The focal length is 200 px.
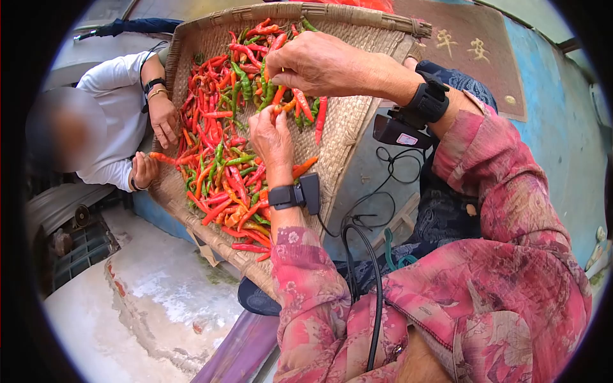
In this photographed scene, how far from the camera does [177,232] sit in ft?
4.110

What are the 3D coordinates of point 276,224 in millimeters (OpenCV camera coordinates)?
(-73, 45, 306)

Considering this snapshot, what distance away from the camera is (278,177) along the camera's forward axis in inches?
12.06

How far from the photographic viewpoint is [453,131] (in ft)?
0.527

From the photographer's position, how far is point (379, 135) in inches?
7.72

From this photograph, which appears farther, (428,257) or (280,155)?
(280,155)

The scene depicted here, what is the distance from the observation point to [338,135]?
0.350 metres

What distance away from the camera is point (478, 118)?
14.0 centimetres

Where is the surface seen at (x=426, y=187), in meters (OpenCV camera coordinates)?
(0.199, -0.017, 0.337)

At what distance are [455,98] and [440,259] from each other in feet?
0.634

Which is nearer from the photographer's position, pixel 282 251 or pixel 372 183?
pixel 282 251

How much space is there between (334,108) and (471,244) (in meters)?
0.322

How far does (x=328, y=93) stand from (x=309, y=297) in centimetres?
25.2

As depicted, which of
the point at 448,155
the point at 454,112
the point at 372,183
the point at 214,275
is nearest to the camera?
the point at 454,112

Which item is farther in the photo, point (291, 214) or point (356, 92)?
point (291, 214)

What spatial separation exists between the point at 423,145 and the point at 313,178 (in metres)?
0.184

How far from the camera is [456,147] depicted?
0.173 m

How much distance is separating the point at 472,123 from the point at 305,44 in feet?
0.586

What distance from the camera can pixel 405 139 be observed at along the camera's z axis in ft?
0.647

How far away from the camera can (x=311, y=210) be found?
336 mm

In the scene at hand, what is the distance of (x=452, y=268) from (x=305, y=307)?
192mm

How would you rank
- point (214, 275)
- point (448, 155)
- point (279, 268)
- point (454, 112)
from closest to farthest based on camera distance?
point (454, 112) → point (448, 155) → point (279, 268) → point (214, 275)

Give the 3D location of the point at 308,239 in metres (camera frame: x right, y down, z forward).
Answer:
(-0.022, 0.071, 0.314)
